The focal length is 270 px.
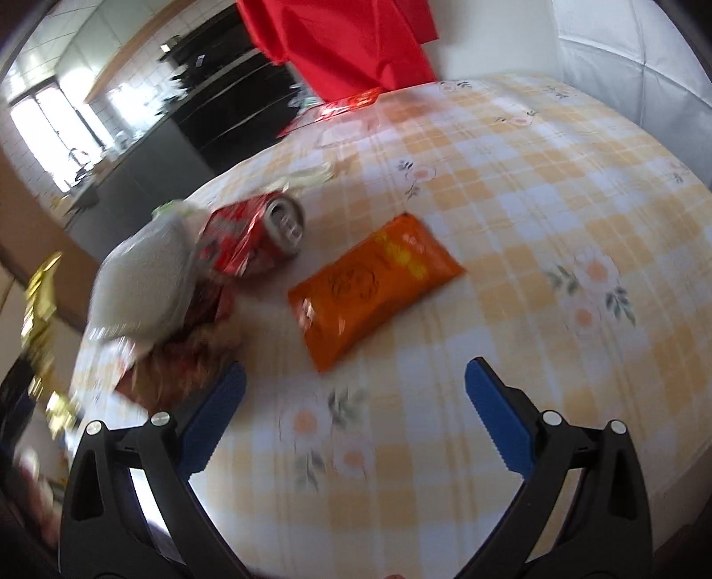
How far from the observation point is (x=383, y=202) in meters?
0.240

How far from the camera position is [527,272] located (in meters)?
0.153

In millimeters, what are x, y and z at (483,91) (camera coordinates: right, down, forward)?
(201, -309, 321)

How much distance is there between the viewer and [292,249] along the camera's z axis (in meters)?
0.232

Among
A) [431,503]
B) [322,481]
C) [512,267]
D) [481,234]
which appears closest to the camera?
[431,503]

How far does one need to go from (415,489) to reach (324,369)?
94mm

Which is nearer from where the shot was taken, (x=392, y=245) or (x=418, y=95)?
(x=392, y=245)

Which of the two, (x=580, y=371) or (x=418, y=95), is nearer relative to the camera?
(x=580, y=371)

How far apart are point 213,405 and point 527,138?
0.343 m

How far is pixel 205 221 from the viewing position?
0.273 m

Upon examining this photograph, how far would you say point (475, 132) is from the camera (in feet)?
0.851

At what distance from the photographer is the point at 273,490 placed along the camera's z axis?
0.132 m

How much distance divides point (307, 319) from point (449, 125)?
283mm

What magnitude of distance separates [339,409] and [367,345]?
43mm

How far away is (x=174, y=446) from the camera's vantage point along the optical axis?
5.8 cm

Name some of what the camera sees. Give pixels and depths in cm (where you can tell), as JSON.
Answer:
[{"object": "gold bag", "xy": [40, 311]}, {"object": "crushed red can", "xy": [254, 240], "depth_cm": 20.8}, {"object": "brownish wrapper", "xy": [178, 369], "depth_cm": 14.9}, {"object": "orange snack packet", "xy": [374, 285], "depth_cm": 18.3}]

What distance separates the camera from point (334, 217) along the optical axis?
25.4cm

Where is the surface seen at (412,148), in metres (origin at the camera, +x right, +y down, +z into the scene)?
(0.063, -0.156, 0.280)
